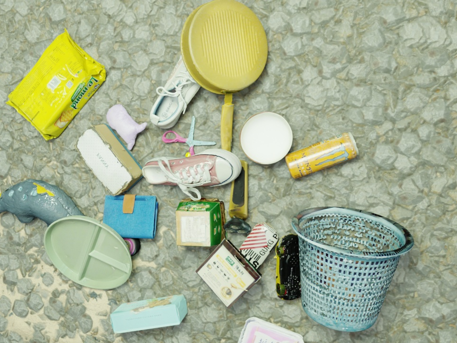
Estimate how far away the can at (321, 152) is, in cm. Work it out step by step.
Endpoints: (288, 168), (356, 142)
Real span: about 15.6 cm
Apparent span = sqrt((356 - 288)^2 + (168 - 142)^2) = 73 px
Focal length: about 440 px
Depth = focal length * real span / apparent span = 440 * 15.6 / 73 = 94.0 cm
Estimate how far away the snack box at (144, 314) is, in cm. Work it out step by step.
Endpoints: (110, 320), (187, 308)
Real span: about 18.9 cm
Apparent span = sqrt((187 - 110)^2 + (320 - 308)^2) = 78 px
Depth = focal length * real span / apparent span = 440 * 18.9 / 78 = 106.6 cm
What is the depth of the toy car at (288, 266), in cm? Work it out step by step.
Endpoints: (288, 234), (288, 300)
Real span: about 14.6 cm
Apparent span = 300 - 234 = 66 px
Depth = focal length * real span / apparent span = 440 * 14.6 / 66 = 97.3 cm
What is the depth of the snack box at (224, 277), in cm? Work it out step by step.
Endpoints: (209, 254), (245, 293)
Real span: about 11.6 cm
Apparent span = sqrt((245 - 209)^2 + (293 - 254)^2) = 53 px
Depth = focal length * real span / apparent span = 440 * 11.6 / 53 = 96.3 cm
